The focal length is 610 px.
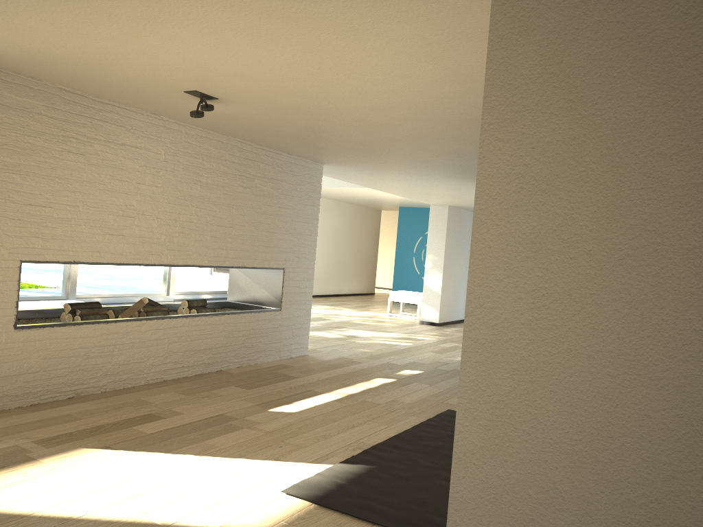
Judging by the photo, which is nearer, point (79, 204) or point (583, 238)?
point (583, 238)

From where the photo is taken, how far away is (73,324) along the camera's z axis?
3.91 meters

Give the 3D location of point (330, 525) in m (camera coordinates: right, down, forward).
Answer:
(-0.08, 1.08, 2.43)

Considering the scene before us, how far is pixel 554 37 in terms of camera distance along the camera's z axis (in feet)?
5.01

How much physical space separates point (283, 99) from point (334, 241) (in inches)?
407

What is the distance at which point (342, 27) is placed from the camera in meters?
2.34

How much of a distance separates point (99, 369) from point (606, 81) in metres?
3.70

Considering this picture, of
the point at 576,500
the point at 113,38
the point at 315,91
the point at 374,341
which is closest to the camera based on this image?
the point at 576,500

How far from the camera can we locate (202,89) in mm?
3501

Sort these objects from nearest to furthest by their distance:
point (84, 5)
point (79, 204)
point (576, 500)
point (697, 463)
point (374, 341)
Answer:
point (697, 463) < point (576, 500) < point (84, 5) < point (79, 204) < point (374, 341)

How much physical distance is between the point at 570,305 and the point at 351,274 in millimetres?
13180

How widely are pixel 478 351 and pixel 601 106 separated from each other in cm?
68

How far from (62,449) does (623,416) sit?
2679 mm

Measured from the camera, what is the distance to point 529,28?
1559mm

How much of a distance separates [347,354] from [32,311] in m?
3.13

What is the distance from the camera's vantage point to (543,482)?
1.50 meters

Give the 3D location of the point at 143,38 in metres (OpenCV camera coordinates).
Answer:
(-0.91, -0.95, 2.66)

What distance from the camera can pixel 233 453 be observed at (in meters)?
3.15

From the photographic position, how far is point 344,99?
11.3 feet

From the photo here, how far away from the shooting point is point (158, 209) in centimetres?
442

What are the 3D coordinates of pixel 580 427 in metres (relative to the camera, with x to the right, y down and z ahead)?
(0.55, 0.41, 1.46)

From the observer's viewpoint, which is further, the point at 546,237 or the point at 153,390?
the point at 153,390
